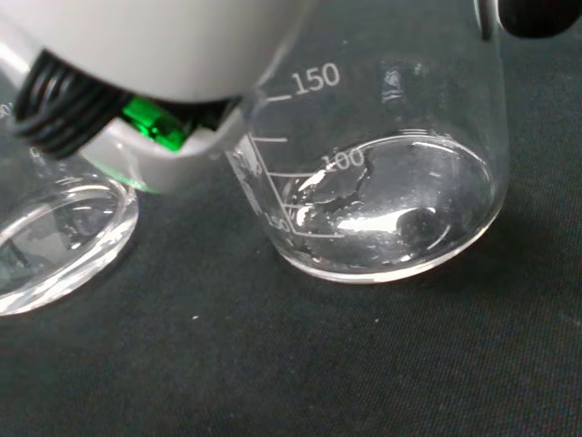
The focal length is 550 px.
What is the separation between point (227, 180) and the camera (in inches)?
7.21

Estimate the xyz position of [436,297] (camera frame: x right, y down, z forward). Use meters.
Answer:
(0.031, 0.017, 0.122)

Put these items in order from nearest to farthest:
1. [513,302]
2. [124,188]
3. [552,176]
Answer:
1. [513,302]
2. [552,176]
3. [124,188]

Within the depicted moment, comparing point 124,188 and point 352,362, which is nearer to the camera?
point 352,362

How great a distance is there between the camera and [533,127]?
0.515 feet

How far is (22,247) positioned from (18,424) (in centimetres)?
7.2

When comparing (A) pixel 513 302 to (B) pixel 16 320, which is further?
(B) pixel 16 320

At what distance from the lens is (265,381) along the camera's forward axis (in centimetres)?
11.9

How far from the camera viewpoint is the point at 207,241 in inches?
6.35

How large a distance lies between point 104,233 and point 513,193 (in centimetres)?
12.2

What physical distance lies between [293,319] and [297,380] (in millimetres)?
17

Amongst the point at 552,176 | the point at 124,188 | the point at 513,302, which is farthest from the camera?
the point at 124,188

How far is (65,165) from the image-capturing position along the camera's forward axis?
0.663ft

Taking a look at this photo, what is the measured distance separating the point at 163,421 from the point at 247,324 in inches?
1.10

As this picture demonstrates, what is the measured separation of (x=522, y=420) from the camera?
3.82 inches

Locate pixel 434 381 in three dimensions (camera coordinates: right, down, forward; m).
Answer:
(0.027, 0.031, 0.107)

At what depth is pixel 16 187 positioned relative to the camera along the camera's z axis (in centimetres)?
20.1

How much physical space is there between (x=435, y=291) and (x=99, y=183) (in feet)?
0.42

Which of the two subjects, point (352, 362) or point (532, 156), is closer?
point (352, 362)

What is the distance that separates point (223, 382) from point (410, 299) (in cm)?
4.5

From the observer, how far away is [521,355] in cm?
10.6

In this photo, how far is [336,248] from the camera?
138 mm

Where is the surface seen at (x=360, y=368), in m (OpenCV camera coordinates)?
(0.014, 0.031, 0.114)
